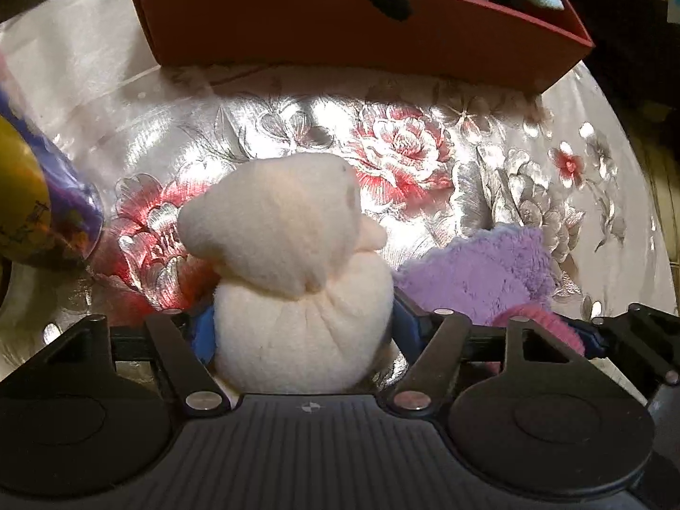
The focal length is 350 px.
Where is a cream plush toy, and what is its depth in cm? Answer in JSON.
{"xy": [304, 291], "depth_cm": 11.2}
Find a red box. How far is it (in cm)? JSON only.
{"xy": [259, 16], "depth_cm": 16.0}
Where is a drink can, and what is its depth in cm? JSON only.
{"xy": [7, 193], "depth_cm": 8.0}
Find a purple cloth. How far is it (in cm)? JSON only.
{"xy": [480, 276], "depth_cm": 17.0}
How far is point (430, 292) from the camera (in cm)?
16.4
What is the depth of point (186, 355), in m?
0.075
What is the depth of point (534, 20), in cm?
15.3
